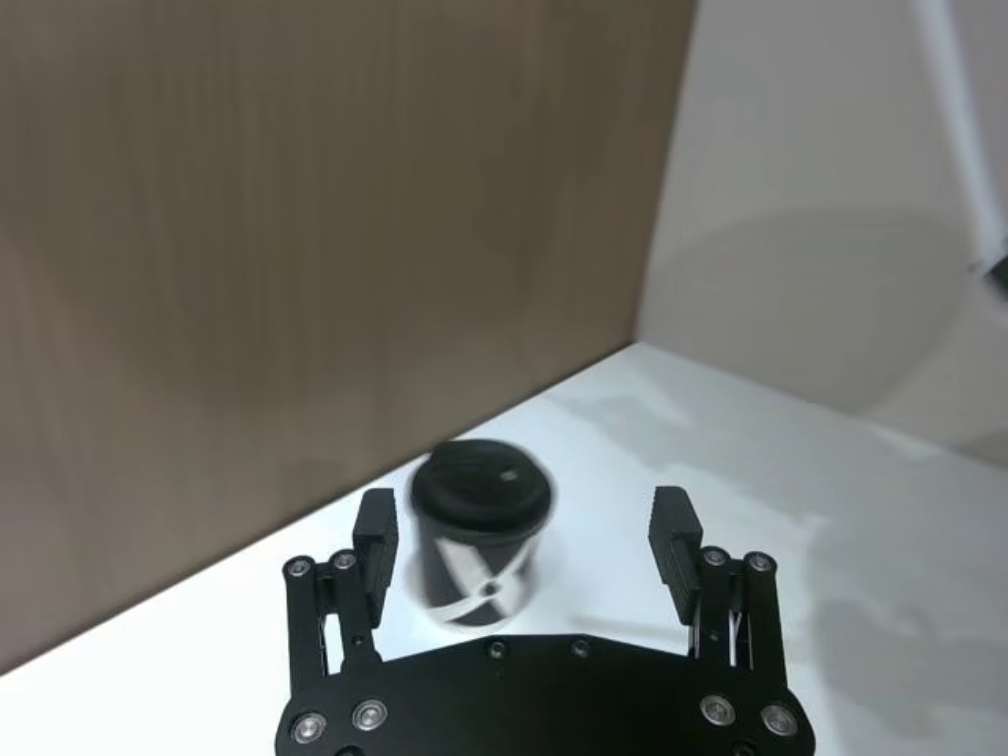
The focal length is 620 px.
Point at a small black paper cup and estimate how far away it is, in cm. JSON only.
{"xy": [481, 496], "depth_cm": 35.6}
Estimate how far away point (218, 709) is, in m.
0.34
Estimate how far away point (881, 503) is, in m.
0.57
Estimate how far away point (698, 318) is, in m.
0.82
